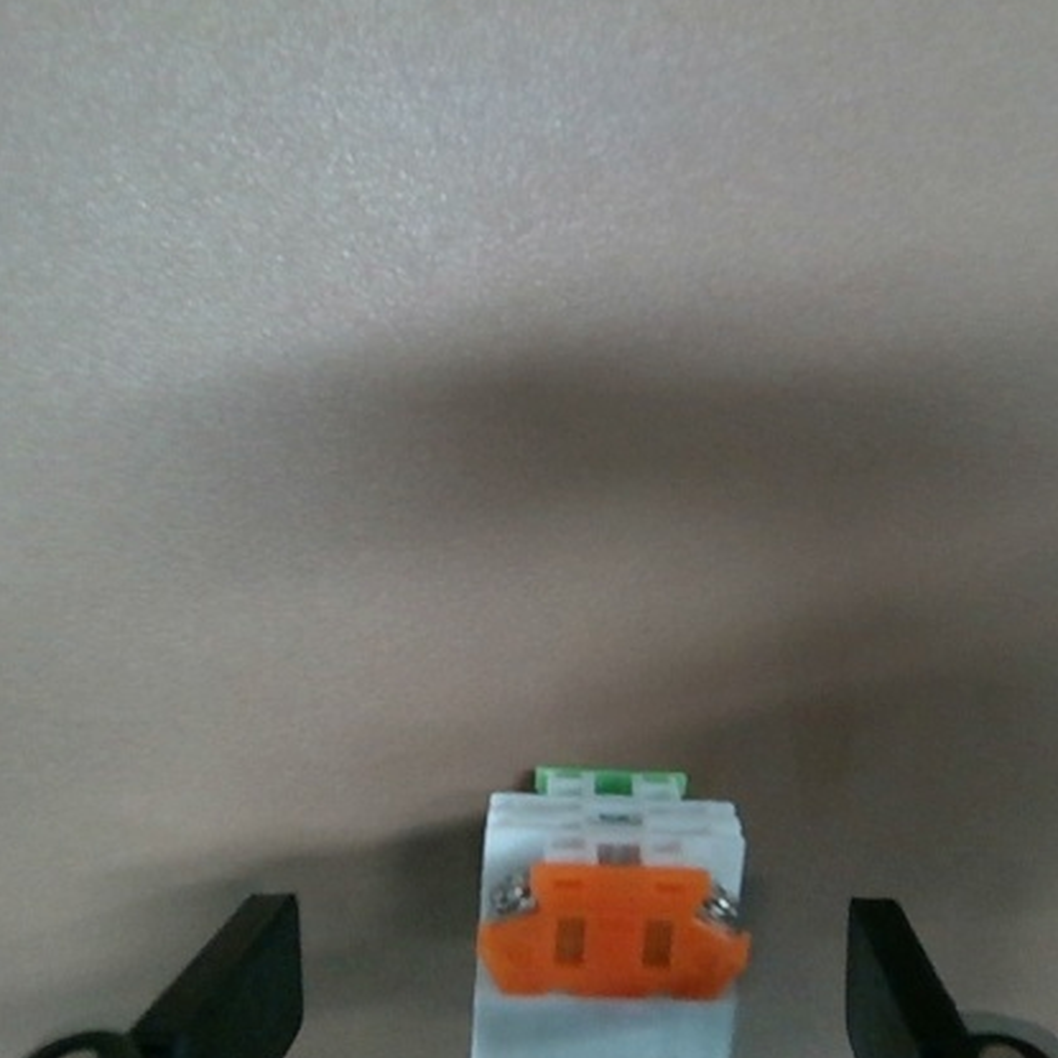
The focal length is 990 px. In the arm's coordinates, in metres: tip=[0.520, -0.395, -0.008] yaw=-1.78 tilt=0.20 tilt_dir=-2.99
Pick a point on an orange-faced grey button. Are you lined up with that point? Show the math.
Orange-faced grey button: pixel (610, 975)
Where the gripper would land: (575, 925)
Offset right in the picture ≈ 0.004 m
Offset up in the picture ≈ 0.009 m (measured in the arm's xy plane; from this camera angle, the point appears below the landing spot)
Picture right, in the arm's axes = (cos(yaw), sin(yaw)) = (cos(-1.78), sin(-1.78)) = (-0.208, -0.978)
Picture up, in the arm's axes = (-sin(yaw), cos(yaw)) = (0.978, -0.208)
Move = offset right * picture right + offset up * picture up = 0.004 * (-0.208, -0.978) + 0.009 * (0.978, -0.208) = (0.008, -0.006) m
Goal = tip + move = (0.520, -0.395) + (0.008, -0.006) = (0.528, -0.401) m
Length of the move = sqrt(0.008^2 + (-0.006)^2) = 0.010 m
Lined up (within 0.02 m)? 0.010 < 0.02, so yes
